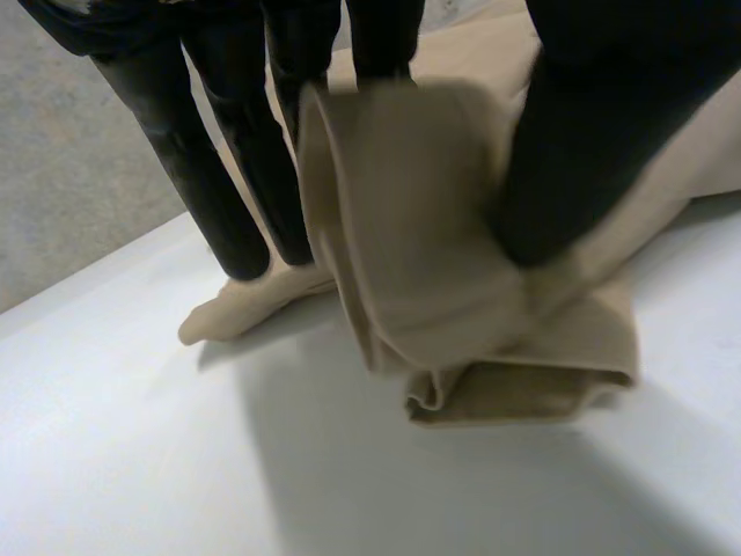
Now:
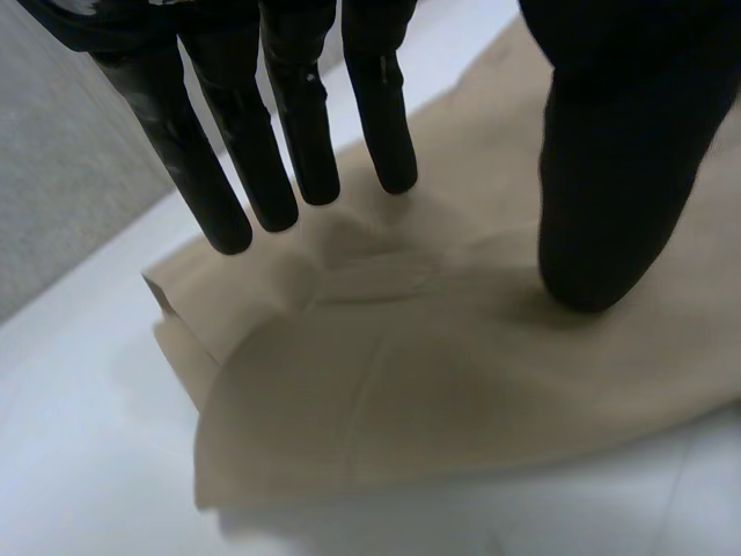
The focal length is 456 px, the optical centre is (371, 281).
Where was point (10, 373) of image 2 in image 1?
[197, 238]
